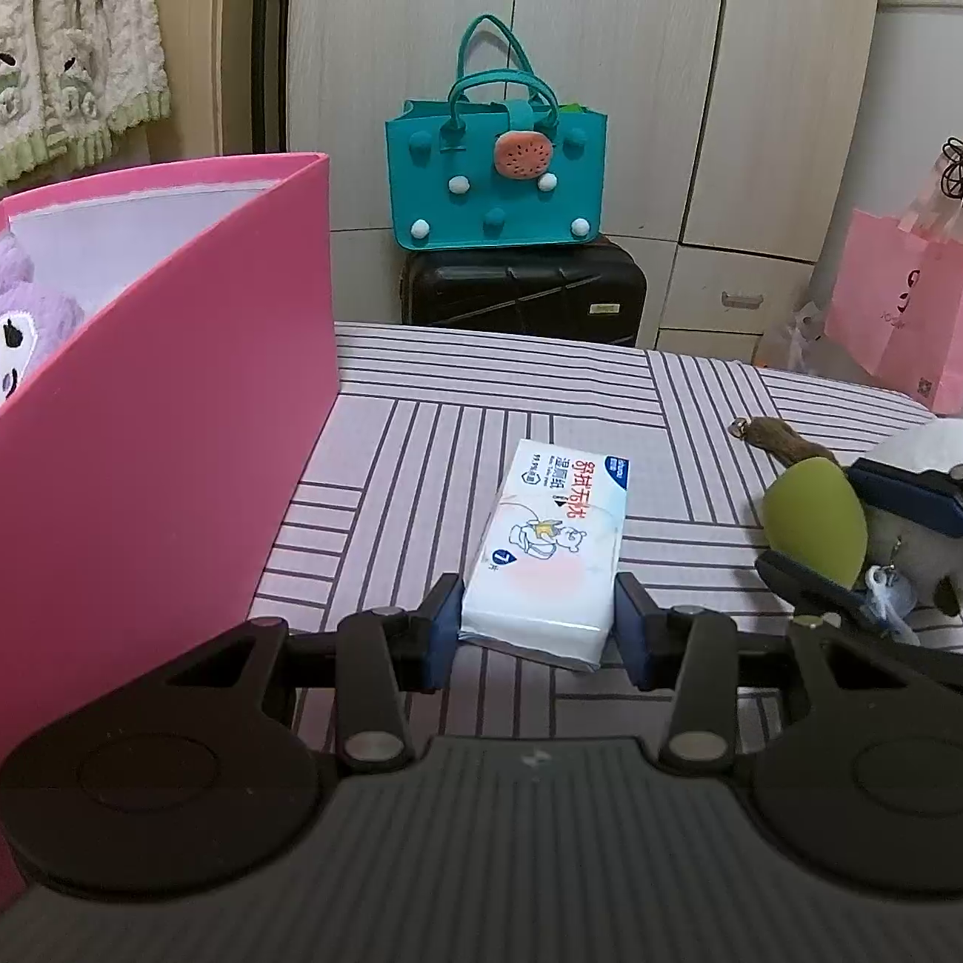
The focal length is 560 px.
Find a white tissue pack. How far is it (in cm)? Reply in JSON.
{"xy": [557, 534], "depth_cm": 16.6}
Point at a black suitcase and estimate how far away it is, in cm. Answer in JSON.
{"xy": [527, 290], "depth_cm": 73.5}
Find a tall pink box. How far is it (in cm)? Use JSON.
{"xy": [157, 460], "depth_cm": 9.6}
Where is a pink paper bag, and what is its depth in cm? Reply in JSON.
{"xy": [905, 312], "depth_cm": 70.9}
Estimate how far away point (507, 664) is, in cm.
15.3
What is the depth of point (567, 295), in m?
0.750
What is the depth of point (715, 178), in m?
0.879
